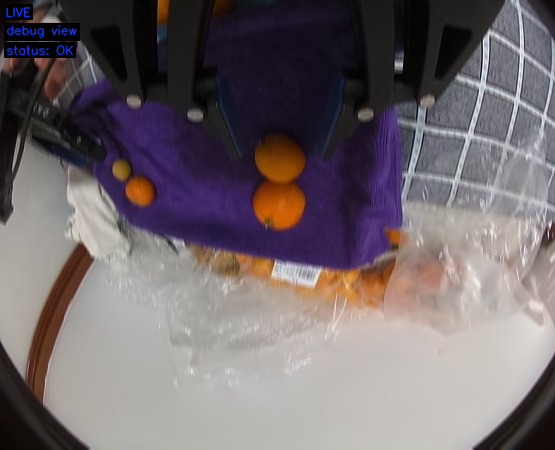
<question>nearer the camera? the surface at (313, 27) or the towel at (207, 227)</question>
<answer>The surface at (313, 27).</answer>
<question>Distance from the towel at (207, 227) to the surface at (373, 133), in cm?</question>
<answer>20.7 centimeters.</answer>
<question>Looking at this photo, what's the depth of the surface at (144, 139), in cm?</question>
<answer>18.1 centimeters.</answer>
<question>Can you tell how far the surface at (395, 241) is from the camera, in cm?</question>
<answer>19.6 centimeters.</answer>
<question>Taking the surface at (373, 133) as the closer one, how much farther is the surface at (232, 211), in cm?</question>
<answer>13.2 centimeters.</answer>
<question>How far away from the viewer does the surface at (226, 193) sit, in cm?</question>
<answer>20.9 centimeters.</answer>
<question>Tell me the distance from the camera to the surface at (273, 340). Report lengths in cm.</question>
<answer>25.9 centimeters.</answer>
